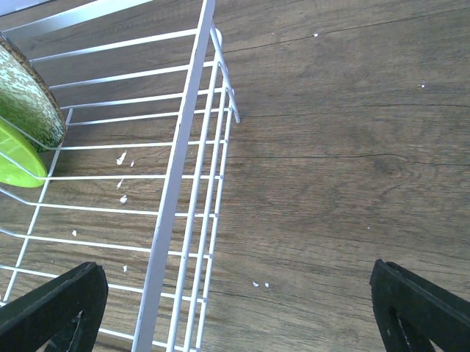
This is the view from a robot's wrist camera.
<question>Say the large grey speckled plate seen at [28, 105] slides left. Does it end up farther from the gripper?</question>
<answer>Yep</answer>
<question>If the goal is to move the gripper away from the lime plate seen at [15, 147], is the correct sideways direction left or right?</question>
<answer>Right</answer>
